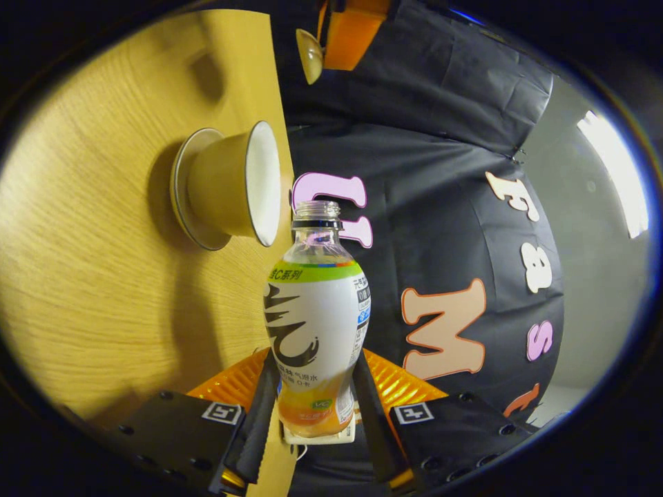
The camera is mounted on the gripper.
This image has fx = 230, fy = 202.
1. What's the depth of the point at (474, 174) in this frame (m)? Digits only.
0.828
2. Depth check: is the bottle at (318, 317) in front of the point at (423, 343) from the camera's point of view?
yes
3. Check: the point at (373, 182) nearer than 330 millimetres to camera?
no
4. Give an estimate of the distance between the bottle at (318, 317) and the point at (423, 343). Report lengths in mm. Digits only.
597
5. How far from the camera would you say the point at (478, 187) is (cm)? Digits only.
80.5
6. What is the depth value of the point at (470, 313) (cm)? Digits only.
57.6
